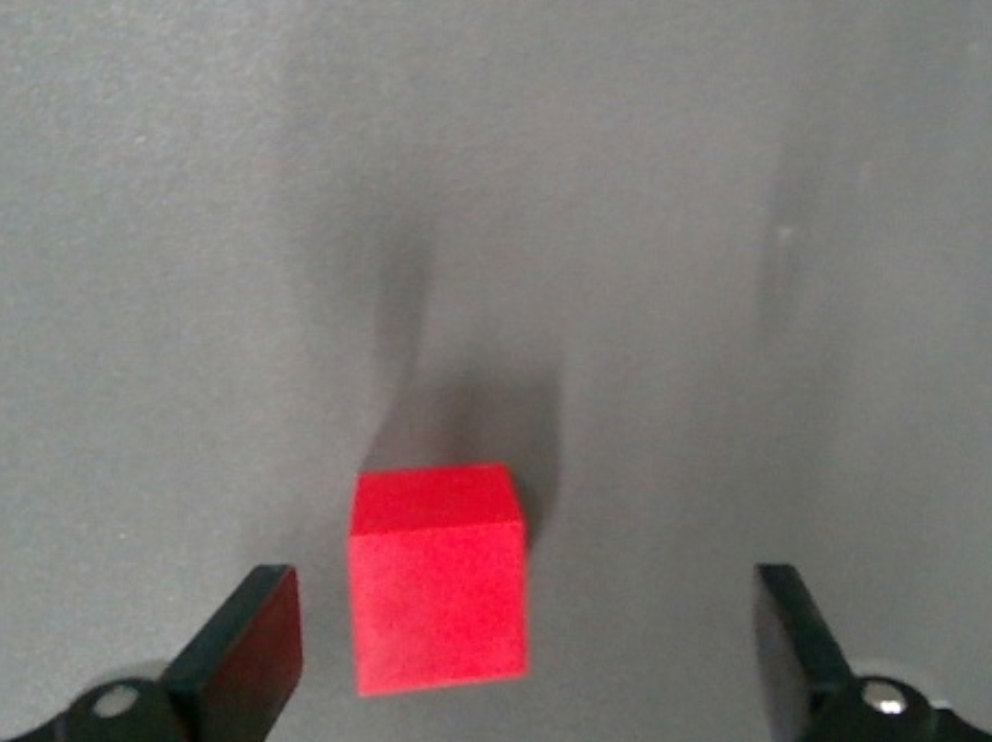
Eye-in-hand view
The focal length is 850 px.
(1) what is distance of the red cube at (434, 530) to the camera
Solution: approximately 16.0 cm
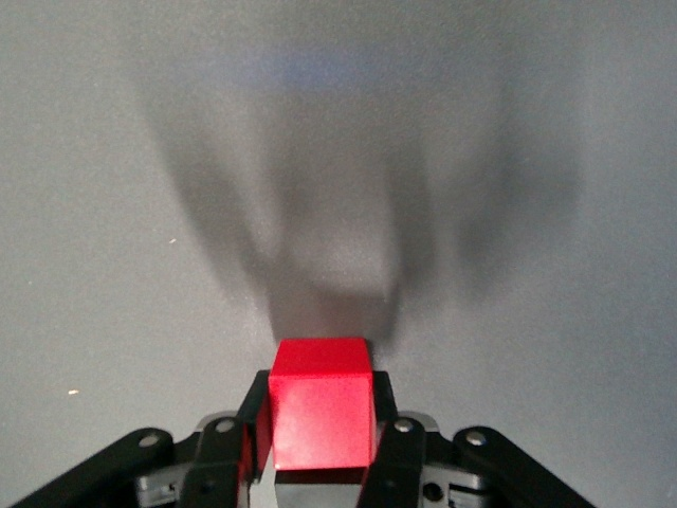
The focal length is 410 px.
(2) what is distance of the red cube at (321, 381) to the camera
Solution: approximately 13.9 cm
